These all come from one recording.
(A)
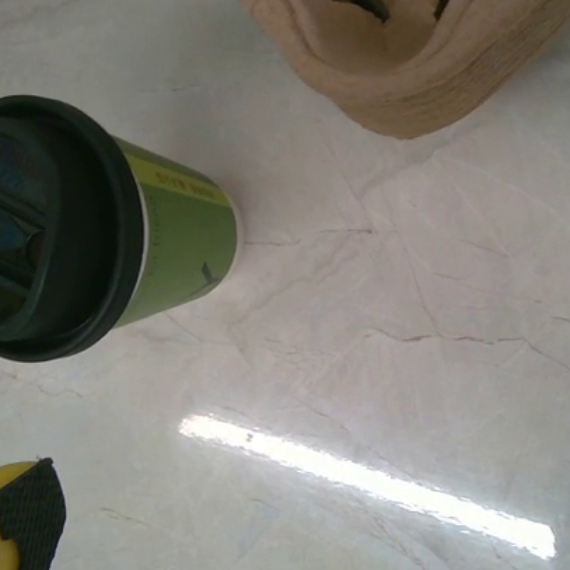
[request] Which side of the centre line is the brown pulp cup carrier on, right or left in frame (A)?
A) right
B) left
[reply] A
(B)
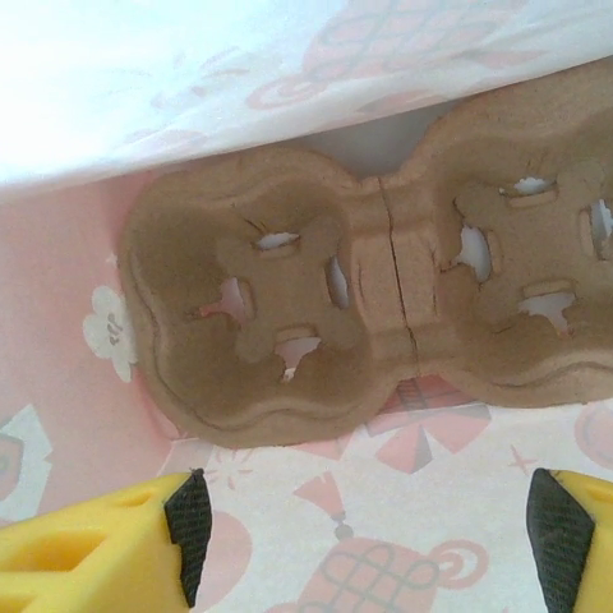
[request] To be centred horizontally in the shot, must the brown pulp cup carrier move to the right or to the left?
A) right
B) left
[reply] B
